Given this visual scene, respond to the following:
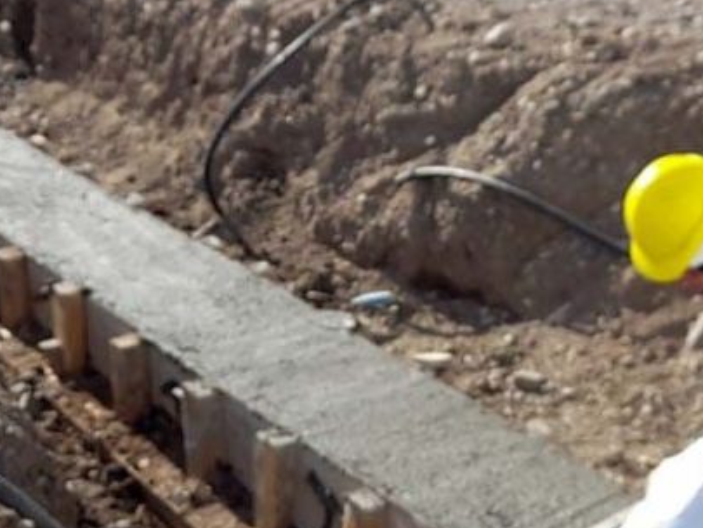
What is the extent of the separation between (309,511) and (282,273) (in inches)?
76.4

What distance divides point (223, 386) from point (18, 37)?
4.39 m

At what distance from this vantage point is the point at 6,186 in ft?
22.3

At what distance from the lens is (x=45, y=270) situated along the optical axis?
6.13 m

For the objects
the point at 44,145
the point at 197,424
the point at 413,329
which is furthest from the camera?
the point at 44,145

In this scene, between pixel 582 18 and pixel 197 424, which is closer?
pixel 197 424

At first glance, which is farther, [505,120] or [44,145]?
[44,145]

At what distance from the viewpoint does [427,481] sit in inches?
184

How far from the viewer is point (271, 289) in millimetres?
5884

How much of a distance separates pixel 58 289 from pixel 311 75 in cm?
183

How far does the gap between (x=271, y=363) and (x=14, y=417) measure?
865 millimetres

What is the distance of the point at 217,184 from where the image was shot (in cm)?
729

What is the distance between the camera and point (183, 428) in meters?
5.41

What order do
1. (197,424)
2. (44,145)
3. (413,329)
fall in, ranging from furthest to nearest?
(44,145), (413,329), (197,424)

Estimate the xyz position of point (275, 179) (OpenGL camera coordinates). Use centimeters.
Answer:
(-34, 38, -725)

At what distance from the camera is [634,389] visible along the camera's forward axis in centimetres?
539

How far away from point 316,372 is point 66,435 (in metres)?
1.04

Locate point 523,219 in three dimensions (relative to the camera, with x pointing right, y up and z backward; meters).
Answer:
(0.66, 0.17, -6.20)

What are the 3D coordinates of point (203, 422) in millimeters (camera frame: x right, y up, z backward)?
(-474, -510, -5259)

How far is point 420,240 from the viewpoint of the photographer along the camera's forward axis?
648 centimetres

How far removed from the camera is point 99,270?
6087mm

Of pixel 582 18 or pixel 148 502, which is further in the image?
pixel 582 18

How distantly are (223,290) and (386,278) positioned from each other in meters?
0.94
